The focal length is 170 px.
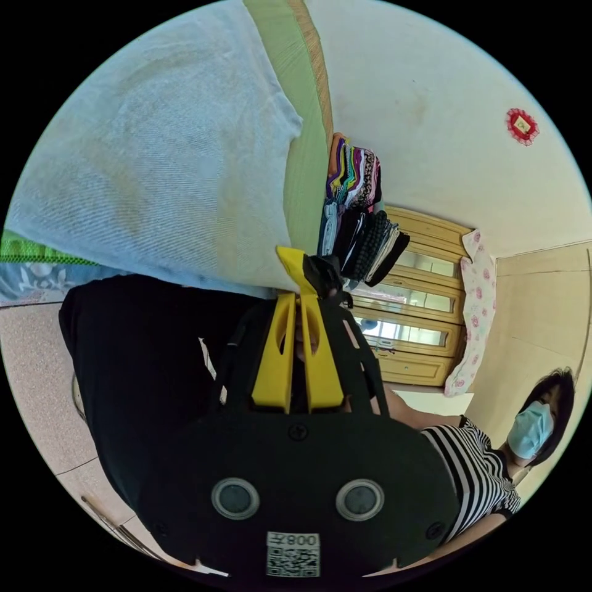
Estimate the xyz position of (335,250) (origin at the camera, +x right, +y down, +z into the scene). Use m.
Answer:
(0.203, -0.295, 0.970)

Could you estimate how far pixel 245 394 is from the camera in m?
0.062

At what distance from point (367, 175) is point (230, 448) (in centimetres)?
122.6

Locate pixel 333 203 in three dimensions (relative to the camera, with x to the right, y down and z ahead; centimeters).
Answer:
(19.7, -57.3, 90.7)

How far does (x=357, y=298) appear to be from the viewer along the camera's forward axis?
1.743 m

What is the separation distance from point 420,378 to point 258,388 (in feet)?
7.068

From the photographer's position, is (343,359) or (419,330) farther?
(419,330)

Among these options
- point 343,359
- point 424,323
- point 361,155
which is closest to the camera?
point 343,359

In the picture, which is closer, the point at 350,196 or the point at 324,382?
the point at 324,382

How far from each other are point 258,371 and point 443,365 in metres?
2.184

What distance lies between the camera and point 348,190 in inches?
35.39

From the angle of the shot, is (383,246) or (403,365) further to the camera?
(403,365)

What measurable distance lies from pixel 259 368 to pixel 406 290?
1.893 metres

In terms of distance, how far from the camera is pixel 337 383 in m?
0.068

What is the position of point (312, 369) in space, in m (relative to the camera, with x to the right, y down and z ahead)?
(0.006, 0.030, 0.074)

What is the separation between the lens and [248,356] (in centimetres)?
7.8

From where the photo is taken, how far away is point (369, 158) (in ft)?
2.615

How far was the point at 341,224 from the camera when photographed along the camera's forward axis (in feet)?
3.079

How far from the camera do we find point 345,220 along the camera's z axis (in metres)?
0.929

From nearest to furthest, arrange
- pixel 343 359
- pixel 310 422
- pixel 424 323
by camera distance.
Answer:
1. pixel 310 422
2. pixel 343 359
3. pixel 424 323

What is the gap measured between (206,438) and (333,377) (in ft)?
0.182

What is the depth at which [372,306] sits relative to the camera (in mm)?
1703
